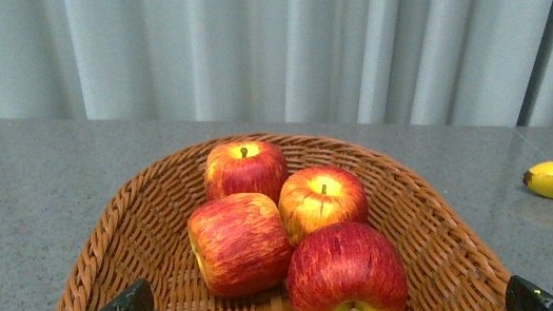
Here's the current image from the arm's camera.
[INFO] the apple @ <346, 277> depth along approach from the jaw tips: 9.2 cm
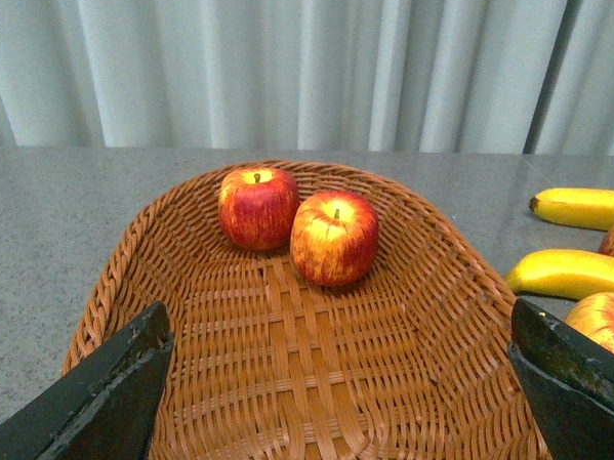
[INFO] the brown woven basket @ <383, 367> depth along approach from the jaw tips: 9.9 cm
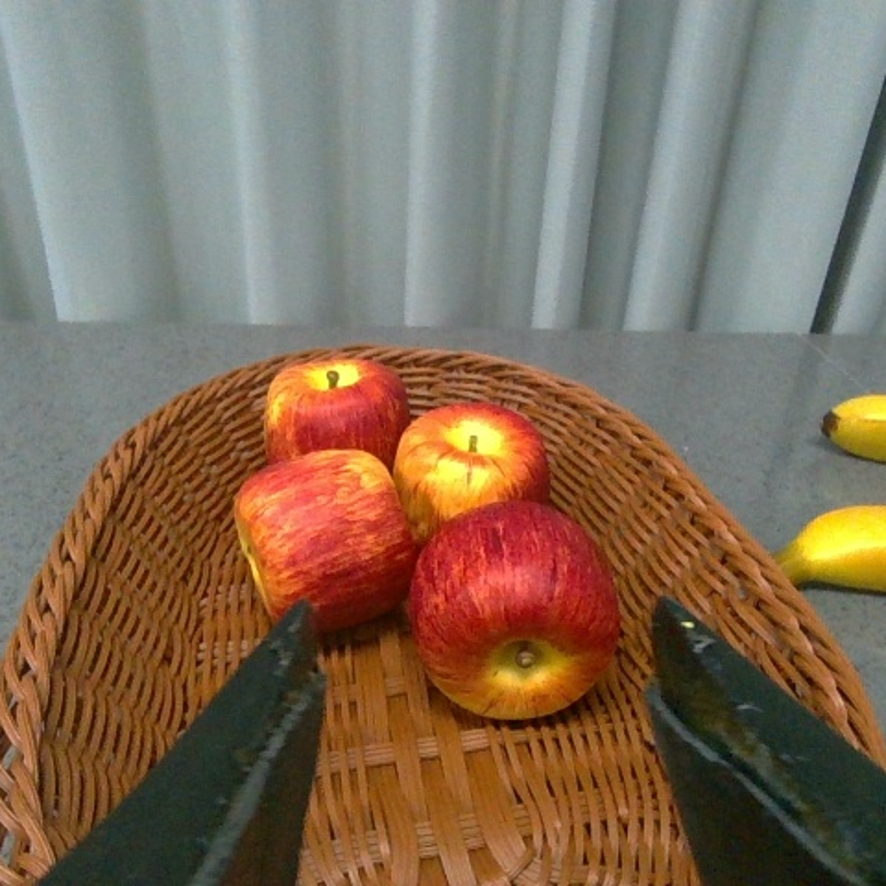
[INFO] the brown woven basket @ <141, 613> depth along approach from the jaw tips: 12.5 cm
